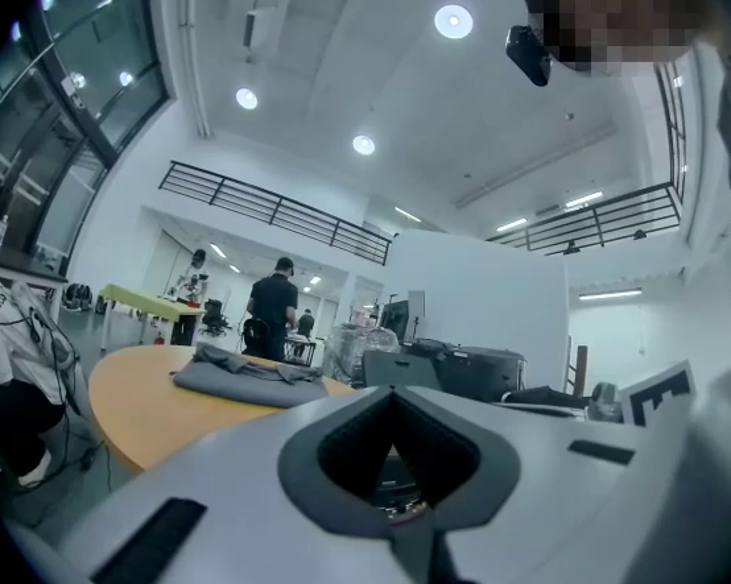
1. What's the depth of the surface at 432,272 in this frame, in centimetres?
334.9 centimetres
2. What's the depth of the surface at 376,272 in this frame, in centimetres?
509.2 centimetres
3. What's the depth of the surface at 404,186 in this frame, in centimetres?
585.8 centimetres
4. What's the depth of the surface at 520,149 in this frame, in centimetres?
357.1 centimetres
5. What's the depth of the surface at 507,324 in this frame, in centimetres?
185.7 centimetres
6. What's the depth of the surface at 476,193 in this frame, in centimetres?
554.2 centimetres
